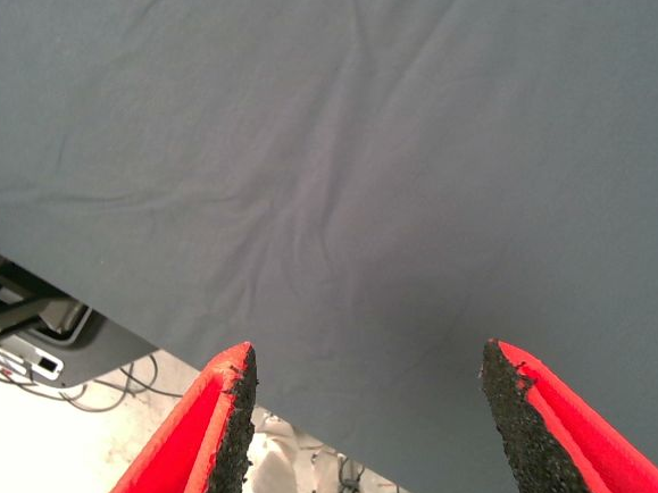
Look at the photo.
pixel (78, 390) camera range	1382 millimeters
camera depth of pixel (110, 473)	1467 millimeters
pixel (182, 133) depth value	299 millimeters
farther from lens, pixel (40, 341) or pixel (158, 205)	pixel (40, 341)
line length pixel (78, 390) to pixel (40, 341)	530 millimeters
pixel (243, 284) z-depth	331 millimeters
estimated depth of pixel (322, 139)	301 millimeters
